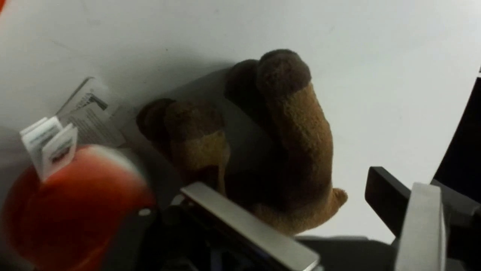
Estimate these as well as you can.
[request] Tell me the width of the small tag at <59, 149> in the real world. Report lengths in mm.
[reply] 21 millimeters
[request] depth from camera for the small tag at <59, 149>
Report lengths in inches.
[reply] 5.0 inches
